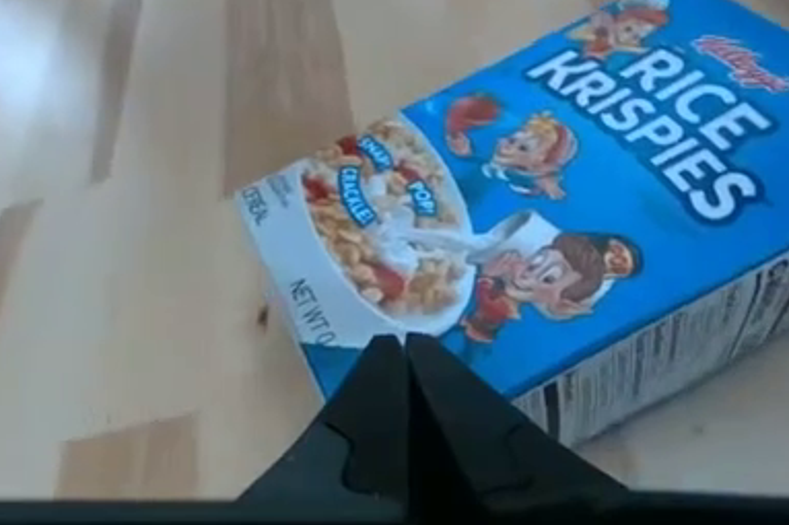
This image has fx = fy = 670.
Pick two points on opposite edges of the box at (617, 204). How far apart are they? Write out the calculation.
Real size: about 7.3 cm
Edge pixels: (536, 43), (704, 376)
Size in the image = sqrt((704 - 536)^2 + (376 - 43)^2) = 373 px
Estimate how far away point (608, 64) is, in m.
0.130
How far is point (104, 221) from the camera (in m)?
0.204
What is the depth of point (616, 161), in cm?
11.7
